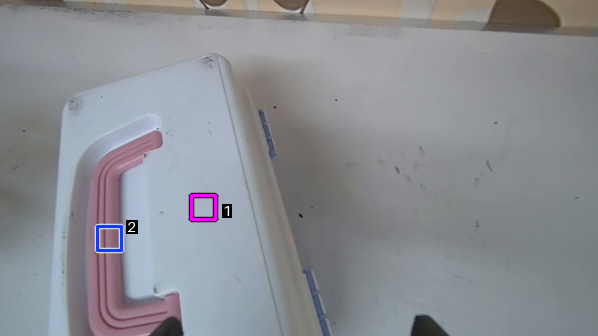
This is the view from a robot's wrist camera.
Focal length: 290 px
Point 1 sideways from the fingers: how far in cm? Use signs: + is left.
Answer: 5.8
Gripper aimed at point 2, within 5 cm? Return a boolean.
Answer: false
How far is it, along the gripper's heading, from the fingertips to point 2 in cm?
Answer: 9.0
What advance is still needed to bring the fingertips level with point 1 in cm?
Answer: 9.7
